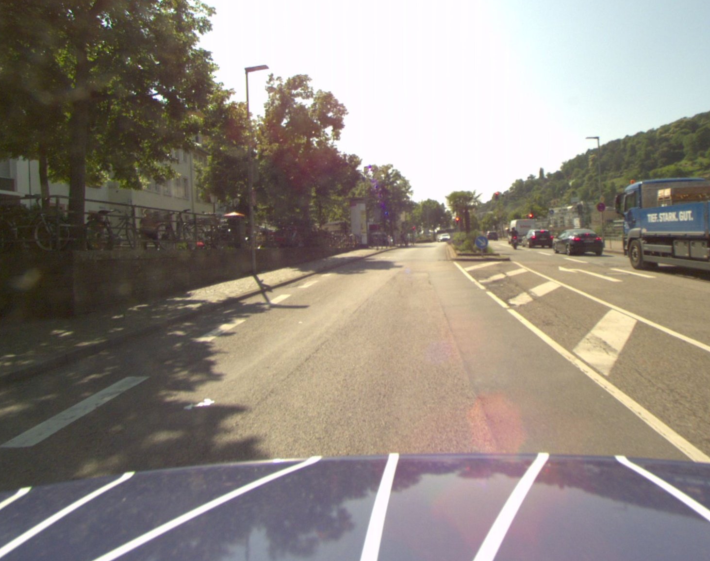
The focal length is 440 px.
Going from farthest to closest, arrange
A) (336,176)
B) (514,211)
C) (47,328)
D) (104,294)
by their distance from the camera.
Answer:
(514,211)
(336,176)
(104,294)
(47,328)

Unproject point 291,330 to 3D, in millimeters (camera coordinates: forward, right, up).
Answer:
(7737, -1020, -805)

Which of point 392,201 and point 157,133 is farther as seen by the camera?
point 392,201

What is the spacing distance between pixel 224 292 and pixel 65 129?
513cm

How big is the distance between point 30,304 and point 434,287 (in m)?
8.93

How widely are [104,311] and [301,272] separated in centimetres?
812

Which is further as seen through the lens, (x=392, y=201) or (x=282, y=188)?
(x=392, y=201)

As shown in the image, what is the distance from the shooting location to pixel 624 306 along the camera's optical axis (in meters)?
8.63

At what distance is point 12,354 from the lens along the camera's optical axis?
653cm

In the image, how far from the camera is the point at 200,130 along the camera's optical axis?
43.5ft

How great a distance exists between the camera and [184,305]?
1010cm

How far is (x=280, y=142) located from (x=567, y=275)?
1642 cm

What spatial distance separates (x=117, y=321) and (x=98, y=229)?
2521mm

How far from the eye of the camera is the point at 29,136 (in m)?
12.4

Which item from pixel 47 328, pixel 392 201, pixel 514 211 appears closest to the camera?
pixel 47 328

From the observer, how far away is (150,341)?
291 inches

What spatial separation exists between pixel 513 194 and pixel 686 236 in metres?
41.0

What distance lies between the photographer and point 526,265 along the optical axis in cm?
1787

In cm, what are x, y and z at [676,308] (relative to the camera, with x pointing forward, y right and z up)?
(822, 634, -55)

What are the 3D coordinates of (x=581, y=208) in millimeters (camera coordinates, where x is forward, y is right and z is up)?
(41873, 22901, 7218)

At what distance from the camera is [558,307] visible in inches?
345

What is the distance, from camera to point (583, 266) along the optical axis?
56.2 feet

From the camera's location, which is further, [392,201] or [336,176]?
[392,201]
